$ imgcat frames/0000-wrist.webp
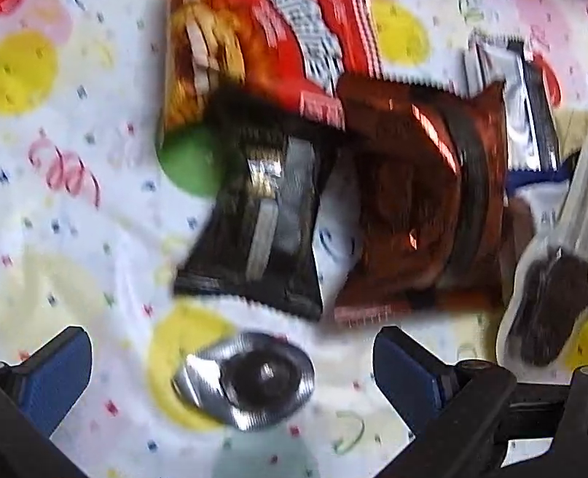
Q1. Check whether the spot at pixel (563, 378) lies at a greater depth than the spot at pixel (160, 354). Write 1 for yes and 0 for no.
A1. 1

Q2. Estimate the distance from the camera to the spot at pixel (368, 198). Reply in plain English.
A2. 21.2cm, roughly.

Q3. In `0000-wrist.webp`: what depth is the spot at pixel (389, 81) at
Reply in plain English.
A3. About 19.4cm.

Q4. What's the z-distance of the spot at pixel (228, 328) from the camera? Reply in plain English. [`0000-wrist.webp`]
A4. 20.5cm or so.

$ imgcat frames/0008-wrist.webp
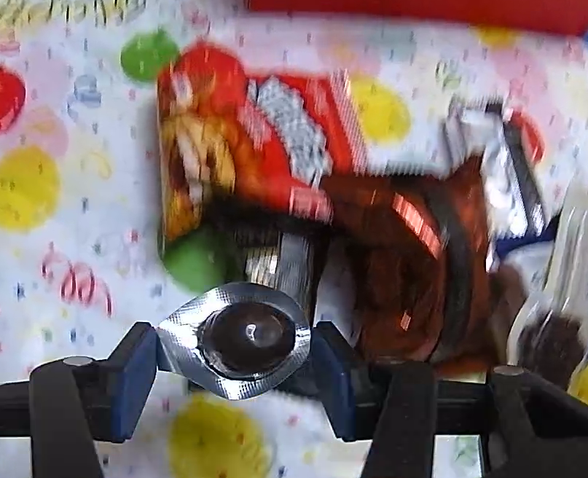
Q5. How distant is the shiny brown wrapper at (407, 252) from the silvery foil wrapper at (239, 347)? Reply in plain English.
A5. That's roughly 8.3cm.

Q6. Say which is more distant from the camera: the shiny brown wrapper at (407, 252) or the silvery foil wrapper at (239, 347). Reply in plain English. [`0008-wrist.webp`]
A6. The shiny brown wrapper sits farther back.

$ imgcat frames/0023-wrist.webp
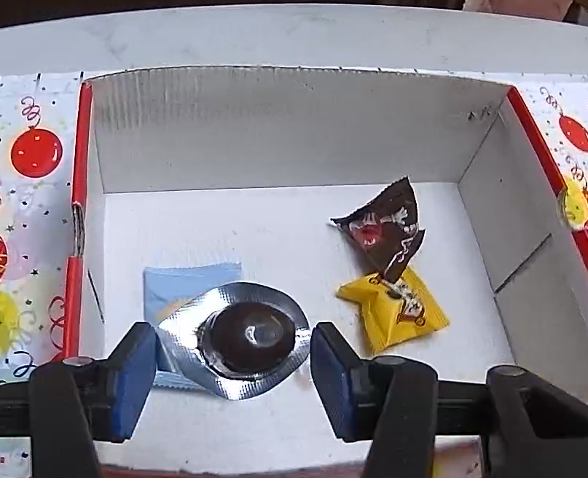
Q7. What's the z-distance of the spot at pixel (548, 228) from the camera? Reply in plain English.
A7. Roughly 31.5cm from the viewpoint.

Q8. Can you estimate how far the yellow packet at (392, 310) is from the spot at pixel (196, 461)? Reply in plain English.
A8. Around 14.6cm, point to point.

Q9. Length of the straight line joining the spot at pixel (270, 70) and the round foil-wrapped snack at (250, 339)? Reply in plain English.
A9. Straight line: 20.0cm.

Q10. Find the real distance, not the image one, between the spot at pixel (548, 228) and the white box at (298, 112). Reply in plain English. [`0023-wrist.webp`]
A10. Roughly 17.4cm in a straight line.

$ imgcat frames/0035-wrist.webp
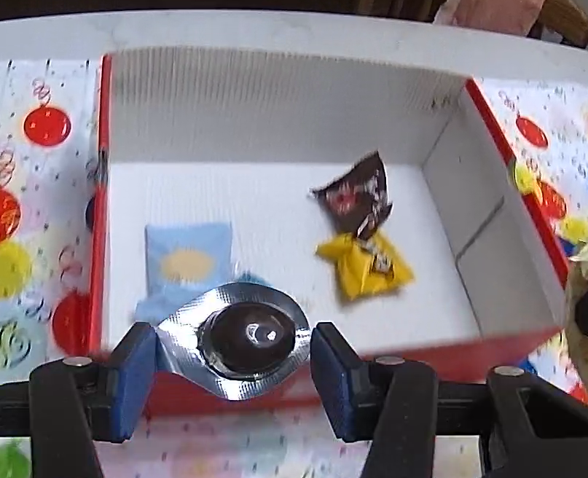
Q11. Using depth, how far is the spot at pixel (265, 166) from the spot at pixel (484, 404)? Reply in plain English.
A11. That's roughly 36.4cm.

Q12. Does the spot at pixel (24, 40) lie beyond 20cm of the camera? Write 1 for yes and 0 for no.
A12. 1

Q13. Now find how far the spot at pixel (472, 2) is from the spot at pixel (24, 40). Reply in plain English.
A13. The distance is about 72.8cm.

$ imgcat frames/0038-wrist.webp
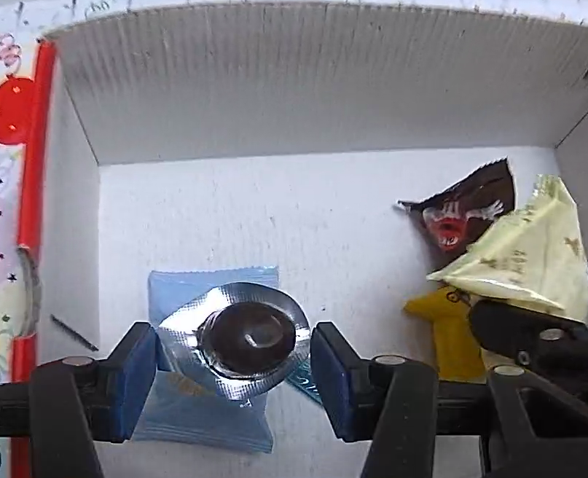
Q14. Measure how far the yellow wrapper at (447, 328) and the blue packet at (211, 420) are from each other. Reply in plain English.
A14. Approximately 11.7cm.

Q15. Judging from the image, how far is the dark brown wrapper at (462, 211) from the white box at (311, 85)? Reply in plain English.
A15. Roughly 9.4cm in a straight line.

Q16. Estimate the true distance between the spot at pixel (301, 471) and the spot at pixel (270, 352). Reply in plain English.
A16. Estimated: 11.4cm.

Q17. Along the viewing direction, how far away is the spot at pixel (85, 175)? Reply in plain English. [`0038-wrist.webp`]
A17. The camera is 24.1cm from the spot at pixel (85, 175).

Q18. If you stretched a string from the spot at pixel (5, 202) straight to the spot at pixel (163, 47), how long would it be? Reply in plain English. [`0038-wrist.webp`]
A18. I'd say 13.4cm.

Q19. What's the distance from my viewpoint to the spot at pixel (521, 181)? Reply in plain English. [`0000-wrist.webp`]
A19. It's about 21.9cm away.

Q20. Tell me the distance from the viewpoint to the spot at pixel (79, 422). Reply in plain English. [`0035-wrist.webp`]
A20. Looks like 7.8cm.

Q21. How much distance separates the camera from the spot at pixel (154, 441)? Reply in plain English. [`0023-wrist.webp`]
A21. I'd estimate 28.8cm.

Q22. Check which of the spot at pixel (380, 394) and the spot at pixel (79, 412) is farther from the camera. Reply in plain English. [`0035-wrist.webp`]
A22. The spot at pixel (380, 394), by depth.

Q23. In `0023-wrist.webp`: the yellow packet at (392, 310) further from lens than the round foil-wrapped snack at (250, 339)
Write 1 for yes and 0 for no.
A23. 1

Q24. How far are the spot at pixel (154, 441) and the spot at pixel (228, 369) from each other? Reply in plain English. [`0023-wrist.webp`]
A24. 16.8cm or so.

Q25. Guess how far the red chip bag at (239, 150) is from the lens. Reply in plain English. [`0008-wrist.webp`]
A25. Depth: 23.6cm.

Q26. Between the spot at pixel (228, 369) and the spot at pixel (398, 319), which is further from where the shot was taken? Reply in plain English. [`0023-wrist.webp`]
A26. The spot at pixel (398, 319) is further.

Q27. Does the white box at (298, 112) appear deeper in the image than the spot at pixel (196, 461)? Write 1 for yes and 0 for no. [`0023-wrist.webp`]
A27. 1

